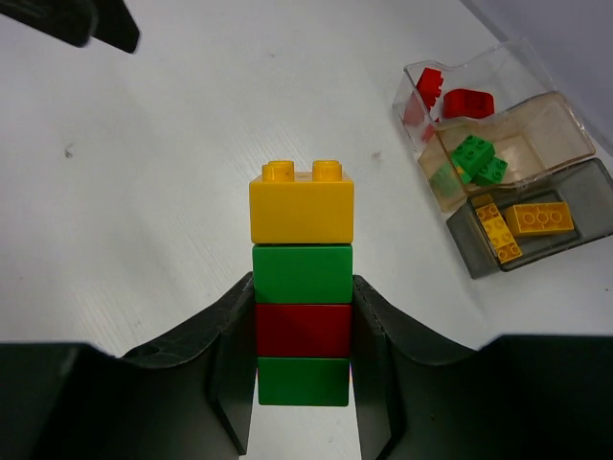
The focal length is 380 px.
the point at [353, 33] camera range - 50.6 cm
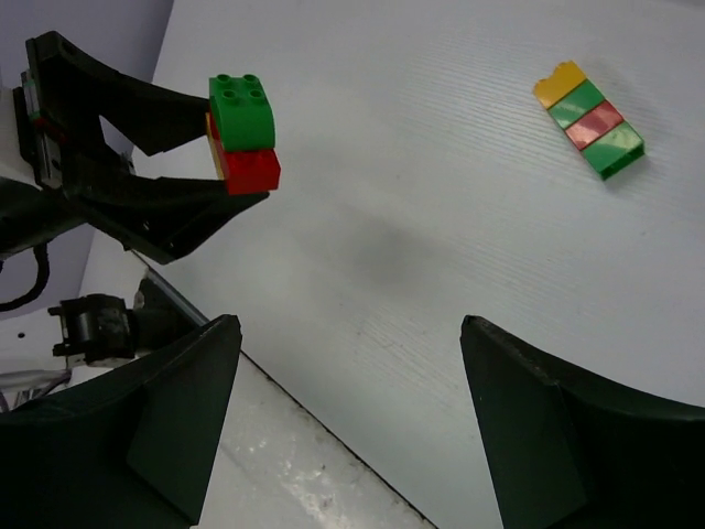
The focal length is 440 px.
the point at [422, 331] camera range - 38.9 cm
